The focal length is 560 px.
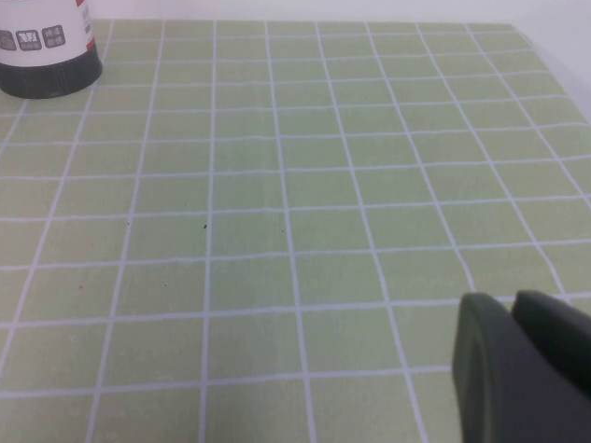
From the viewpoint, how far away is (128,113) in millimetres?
449

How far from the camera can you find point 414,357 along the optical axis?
0.29 m

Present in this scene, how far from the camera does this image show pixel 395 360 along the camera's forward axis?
0.937 feet

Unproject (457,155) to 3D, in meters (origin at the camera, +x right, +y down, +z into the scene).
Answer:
(0.119, -0.049, 0.419)

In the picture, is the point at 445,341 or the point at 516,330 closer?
the point at 516,330

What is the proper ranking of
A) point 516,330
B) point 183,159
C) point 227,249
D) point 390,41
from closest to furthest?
point 516,330 → point 227,249 → point 183,159 → point 390,41

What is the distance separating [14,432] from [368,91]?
0.36 m

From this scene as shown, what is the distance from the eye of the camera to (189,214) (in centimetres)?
36.3

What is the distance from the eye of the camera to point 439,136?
17.16 inches

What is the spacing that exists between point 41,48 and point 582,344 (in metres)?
0.45

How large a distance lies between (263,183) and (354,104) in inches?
4.94

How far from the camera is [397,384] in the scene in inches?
10.84

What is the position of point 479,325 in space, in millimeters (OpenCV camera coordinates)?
(35, 20, 108)

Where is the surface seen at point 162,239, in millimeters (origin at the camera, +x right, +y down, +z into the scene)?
(-81, 11, 346)

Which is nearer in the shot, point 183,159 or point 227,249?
point 227,249

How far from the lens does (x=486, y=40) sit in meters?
0.56

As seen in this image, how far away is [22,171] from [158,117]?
10.8cm

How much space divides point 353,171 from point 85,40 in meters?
0.24

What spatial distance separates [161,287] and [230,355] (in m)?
0.06

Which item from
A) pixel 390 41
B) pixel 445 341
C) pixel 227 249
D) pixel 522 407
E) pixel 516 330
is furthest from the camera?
pixel 390 41

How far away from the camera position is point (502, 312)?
10.5 centimetres

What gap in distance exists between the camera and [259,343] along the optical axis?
0.952 ft

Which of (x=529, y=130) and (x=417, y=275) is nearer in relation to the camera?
(x=417, y=275)
